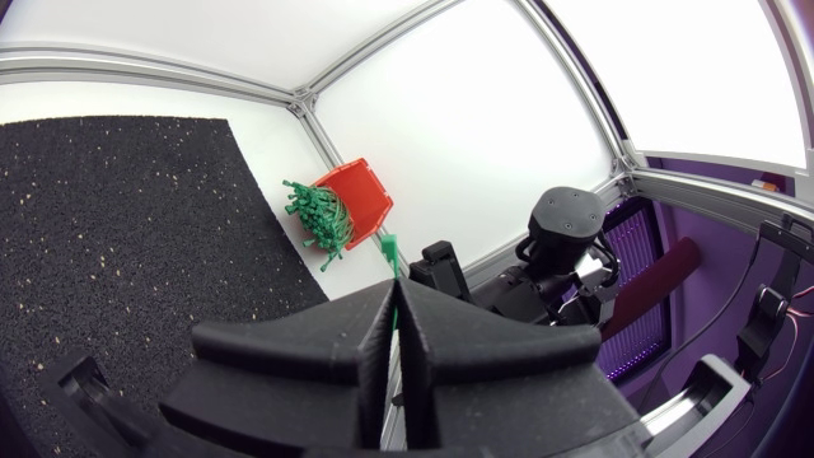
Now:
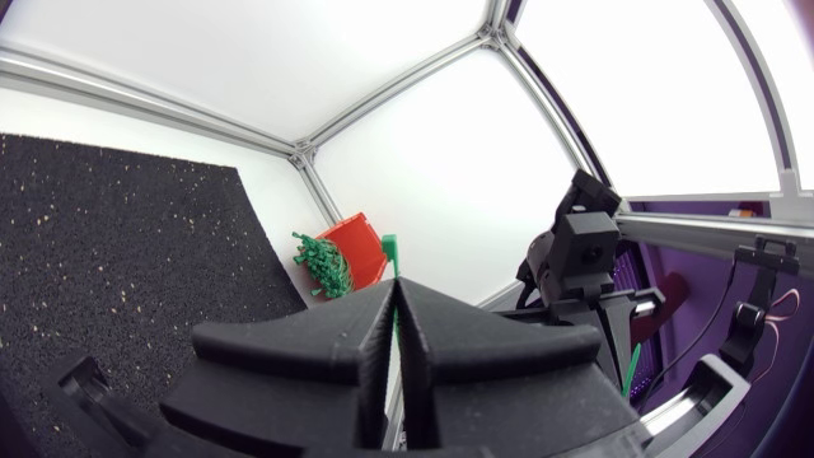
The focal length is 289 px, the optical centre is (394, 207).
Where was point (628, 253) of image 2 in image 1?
[642, 212]
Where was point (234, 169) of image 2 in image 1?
[224, 121]
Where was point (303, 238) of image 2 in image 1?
[294, 186]
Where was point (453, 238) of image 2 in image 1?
[460, 185]
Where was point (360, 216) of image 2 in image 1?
[361, 162]
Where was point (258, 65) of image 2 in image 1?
[244, 13]
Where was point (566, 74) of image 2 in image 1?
[580, 18]
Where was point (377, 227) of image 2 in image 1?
[379, 172]
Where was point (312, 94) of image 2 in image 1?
[307, 39]
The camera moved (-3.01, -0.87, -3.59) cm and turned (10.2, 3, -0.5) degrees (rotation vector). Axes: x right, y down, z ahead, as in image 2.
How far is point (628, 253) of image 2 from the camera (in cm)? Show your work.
Match in image 1: (642, 212)
Lens distortion: too large to triangulate
Estimated depth ≈ 218.7 cm
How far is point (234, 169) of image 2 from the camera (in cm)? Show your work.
Match in image 1: (224, 121)
Lens distortion: too large to triangulate
Estimated depth ≈ 50.1 cm
